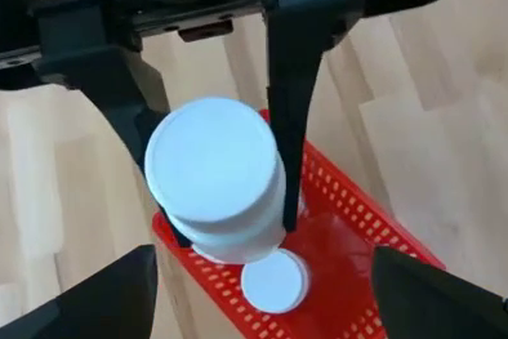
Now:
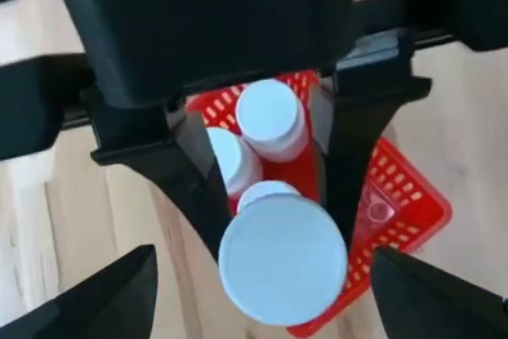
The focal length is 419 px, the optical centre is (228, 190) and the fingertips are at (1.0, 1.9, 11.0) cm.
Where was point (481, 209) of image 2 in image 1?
[477, 263]
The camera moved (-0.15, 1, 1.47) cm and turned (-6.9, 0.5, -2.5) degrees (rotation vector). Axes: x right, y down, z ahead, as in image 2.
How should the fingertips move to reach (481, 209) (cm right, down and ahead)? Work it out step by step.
Same point in image 1: (477, 263)
Lens distortion: small
Without the rotation = (477, 263) rotated by (6.9, -0.5, 2.5) degrees = (466, 222)
Disparity in x = 466 - 481 = -15 px
Pixels from centre = 466 - 228 = 238 px
Depth = (focal length * move right - pixels from centre * move ahead) / disparity = (419 * (-0.15) - 238 * 1.47) / (-15) = (-62.85 - 349.86) / (-15) = -412.71 / (-15) = 27.5 cm
Right of the camera ~ 16.8 cm
Down from the camera ~ 1.2 cm
Offset = (right, down, depth) - fingertips = (16.8, 1.2, 27.5) - (1.0, 1.9, 11.0) = (15.8, -0.7, 16.5) cm
If I closed now, would that point be between the fingertips? no
